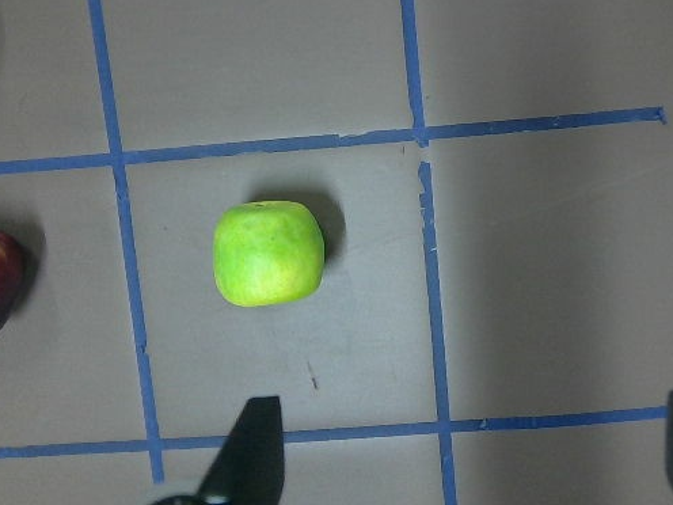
Operator: If a scanner moves across this frame right to left, which of the dark red apple at pixel (3, 253) or the green apple at pixel (269, 243) gets scanned earlier?
Robot: The green apple
Operator: If the aim is to nudge the dark red apple at pixel (3, 253) so it ends up further from the green apple at pixel (269, 243), should the gripper contact the dark red apple at pixel (3, 253) on its left or right side from the camera's perspective?
Robot: Right
